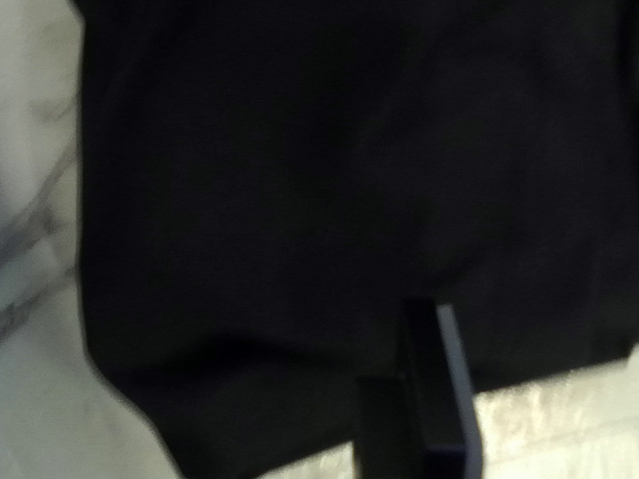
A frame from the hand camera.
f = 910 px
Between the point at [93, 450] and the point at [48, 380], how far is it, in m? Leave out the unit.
0.031
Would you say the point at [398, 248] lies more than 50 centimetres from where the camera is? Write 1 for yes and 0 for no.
0
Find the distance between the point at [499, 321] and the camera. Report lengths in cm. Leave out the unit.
26.1
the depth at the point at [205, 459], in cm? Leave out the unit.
31.1
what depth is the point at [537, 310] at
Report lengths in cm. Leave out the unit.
25.6
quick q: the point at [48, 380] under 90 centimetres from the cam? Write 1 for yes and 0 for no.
1
